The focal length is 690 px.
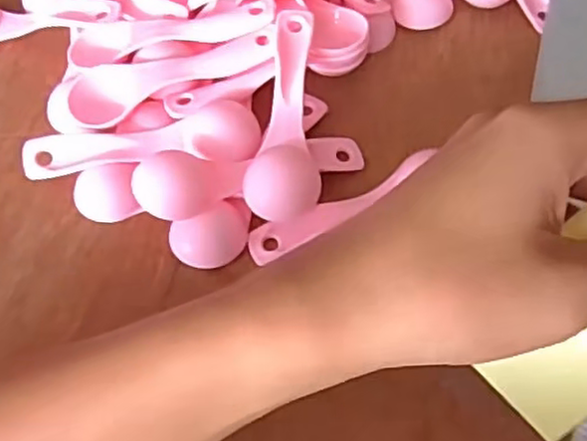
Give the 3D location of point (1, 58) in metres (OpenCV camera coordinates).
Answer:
(-0.166, -0.093, 0.395)

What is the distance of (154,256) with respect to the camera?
0.33 meters

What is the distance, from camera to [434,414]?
0.29 m

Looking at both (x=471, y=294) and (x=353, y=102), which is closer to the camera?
(x=471, y=294)

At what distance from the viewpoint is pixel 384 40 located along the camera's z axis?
384 mm

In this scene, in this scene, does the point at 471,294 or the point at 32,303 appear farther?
the point at 32,303

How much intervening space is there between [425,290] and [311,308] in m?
0.03

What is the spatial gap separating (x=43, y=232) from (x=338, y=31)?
0.18 m

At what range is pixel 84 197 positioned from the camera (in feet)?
1.12

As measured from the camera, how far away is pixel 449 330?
7.27 inches

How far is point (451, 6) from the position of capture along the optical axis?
39.3 cm

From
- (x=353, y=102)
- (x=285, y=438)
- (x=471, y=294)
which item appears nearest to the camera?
(x=471, y=294)

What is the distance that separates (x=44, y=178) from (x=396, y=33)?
0.21 m

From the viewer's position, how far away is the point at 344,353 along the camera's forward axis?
7.19 inches

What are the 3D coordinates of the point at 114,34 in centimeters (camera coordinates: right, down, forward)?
(-9.6, -10.1, 37.2)

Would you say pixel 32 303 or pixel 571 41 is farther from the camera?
pixel 571 41

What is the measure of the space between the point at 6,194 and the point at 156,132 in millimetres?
82

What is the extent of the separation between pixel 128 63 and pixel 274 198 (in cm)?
11.0

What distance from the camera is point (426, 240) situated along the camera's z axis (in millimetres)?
189

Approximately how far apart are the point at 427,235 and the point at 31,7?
1.018ft

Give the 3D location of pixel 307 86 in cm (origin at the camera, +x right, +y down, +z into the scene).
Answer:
(0.8, -7.3, 37.3)

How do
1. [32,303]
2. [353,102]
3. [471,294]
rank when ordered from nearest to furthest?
[471,294], [32,303], [353,102]

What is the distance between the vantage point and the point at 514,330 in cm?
18.6
